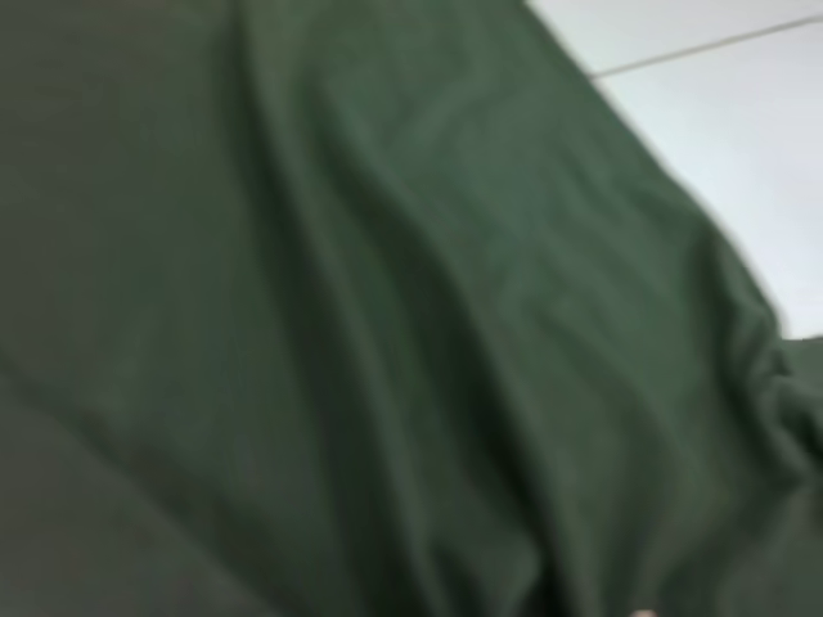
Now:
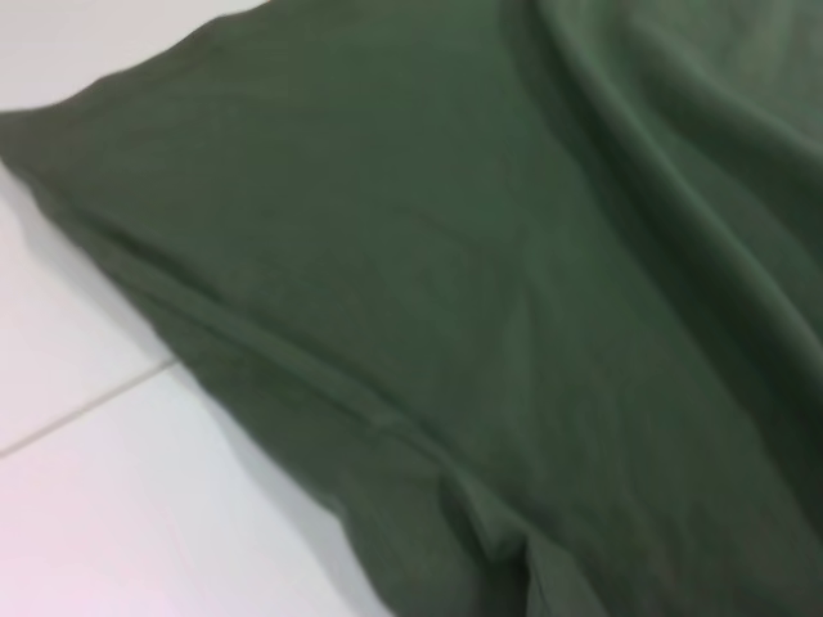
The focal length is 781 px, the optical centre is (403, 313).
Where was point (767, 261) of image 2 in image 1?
[370, 308]
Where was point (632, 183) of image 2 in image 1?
[280, 222]
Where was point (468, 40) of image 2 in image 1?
[167, 59]
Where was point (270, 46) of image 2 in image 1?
out of view
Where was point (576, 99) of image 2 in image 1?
[252, 139]
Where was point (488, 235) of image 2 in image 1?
[140, 240]
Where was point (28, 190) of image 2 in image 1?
out of view
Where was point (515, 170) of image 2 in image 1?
[181, 187]
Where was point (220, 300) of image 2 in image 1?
out of view
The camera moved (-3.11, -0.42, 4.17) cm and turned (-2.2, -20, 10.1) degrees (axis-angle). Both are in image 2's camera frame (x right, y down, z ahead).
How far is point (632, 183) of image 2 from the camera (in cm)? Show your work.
Match in image 1: (280, 222)
Lens distortion: small
Corrected for the turn = (280, 222) rotated by (2.2, 20, -10.1) degrees = (537, 190)
Disparity in x = 537 − 632 = -95 px
Pixels from centre = 537 − 403 = 134 px
Depth = (focal length × move right − pixels from centre × move ahead) ÷ disparity = (781 × (-3.11) − 134 × 4.17) ÷ (-95) = (-2428.91 − 558.78) ÷ (-95) = -2987.69 ÷ (-95) = 31.4 cm
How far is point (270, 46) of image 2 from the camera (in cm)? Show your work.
Match in image 1: out of view, so can't triangulate
Estimated depth ≈ 41.3 cm
